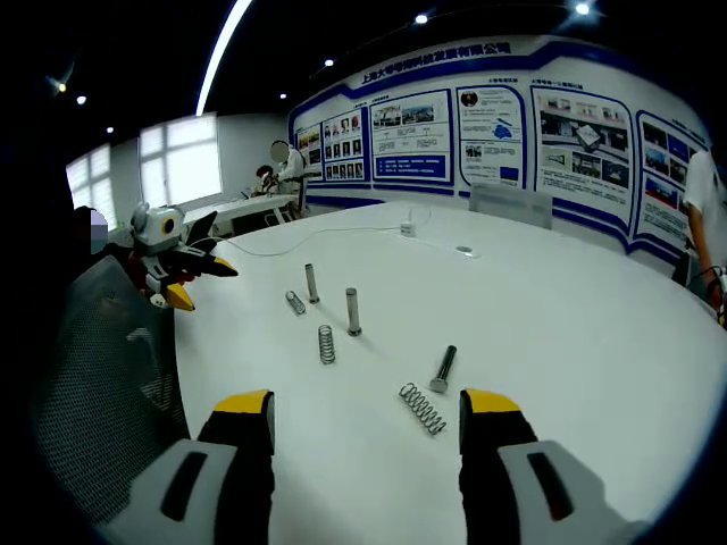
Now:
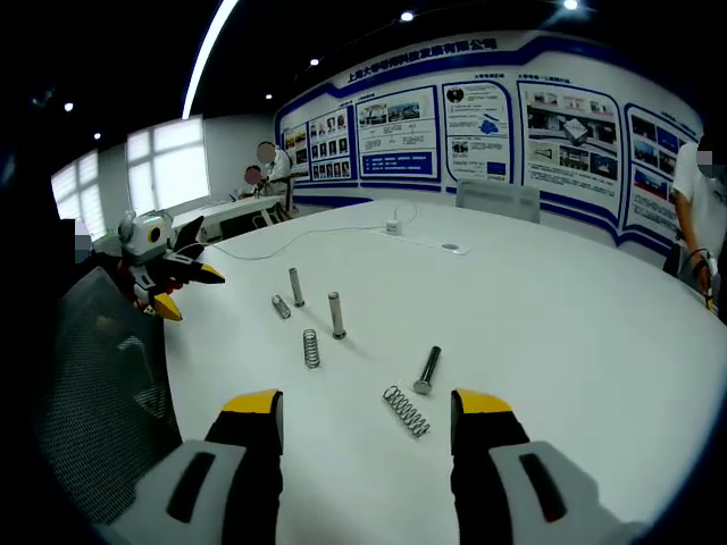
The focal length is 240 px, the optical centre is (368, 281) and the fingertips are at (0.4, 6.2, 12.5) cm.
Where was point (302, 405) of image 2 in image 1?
[314, 401]
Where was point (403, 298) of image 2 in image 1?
[418, 297]
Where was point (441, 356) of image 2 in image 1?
[456, 355]
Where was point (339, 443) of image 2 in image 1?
[352, 440]
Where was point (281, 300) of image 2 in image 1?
[295, 295]
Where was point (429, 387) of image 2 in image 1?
[446, 386]
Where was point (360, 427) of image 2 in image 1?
[375, 424]
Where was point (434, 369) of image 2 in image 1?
[450, 368]
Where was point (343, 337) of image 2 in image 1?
[358, 334]
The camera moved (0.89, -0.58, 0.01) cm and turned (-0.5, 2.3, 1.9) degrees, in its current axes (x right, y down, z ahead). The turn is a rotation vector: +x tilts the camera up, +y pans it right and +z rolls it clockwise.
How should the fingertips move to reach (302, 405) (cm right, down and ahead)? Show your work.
In image 1: (314, 401)
Lens distortion: too large to triangulate
Estimated depth ~ 19.1 cm
Right of the camera ~ -5.9 cm
Down from the camera ~ 11.3 cm
Offset = (right, down, depth) - fingertips = (-5.9, 11.3, 19.1) - (0.4, 6.2, 12.5) = (-6.3, 5.1, 6.6) cm
If I closed now, would that point be between the fingertips? no
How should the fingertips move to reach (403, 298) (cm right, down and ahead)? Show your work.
In image 1: (418, 297)
Lens distortion: small
Without the rotation = (418, 297) rotated by (0.5, -2.3, -1.9) degrees = (408, 293)
Parallax in x = 408 - 403 = 5 px, too small to triangulate
Estimated depth ~ 35.3 cm
Right of the camera ~ 5.3 cm
Down from the camera ~ 2.5 cm
Offset = (right, down, depth) - fingertips = (5.3, 2.5, 35.3) - (0.4, 6.2, 12.5) = (4.9, -3.7, 22.8) cm
If I closed now, would that point be between the fingertips? no
